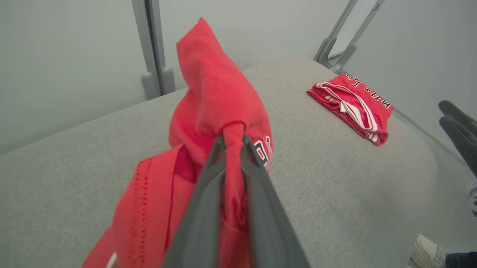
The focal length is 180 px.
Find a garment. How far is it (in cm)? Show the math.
Location: (343, 94)
Endpoints: (327, 81), (386, 127)
Span in pixels = sqrt((386 - 327)^2 + (127 - 81)^2) = 75 px
Actual span: about 16.7 cm
Distance from the camera = focal length * actual span / span in pixels = 180 * 16.7 / 75 = 40.1 cm
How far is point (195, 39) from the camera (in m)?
0.12
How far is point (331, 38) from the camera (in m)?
1.05
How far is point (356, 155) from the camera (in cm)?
36.3
